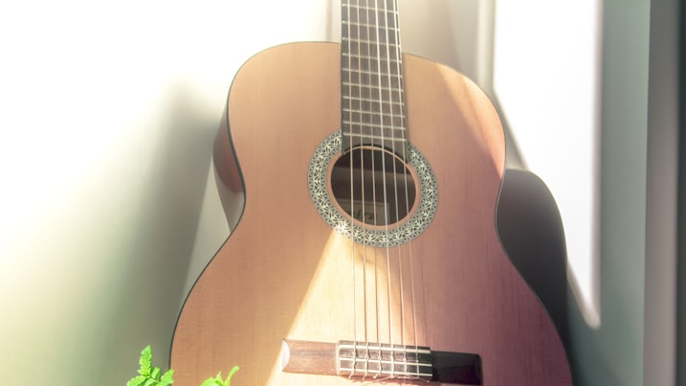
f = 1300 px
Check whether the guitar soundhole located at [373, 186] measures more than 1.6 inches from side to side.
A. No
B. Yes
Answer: B. Yes
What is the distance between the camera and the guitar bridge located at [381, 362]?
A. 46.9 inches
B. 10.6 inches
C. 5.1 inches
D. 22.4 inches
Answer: A. 46.9 inches
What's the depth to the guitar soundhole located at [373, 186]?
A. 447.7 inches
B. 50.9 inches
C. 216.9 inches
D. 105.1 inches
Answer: B. 50.9 inches
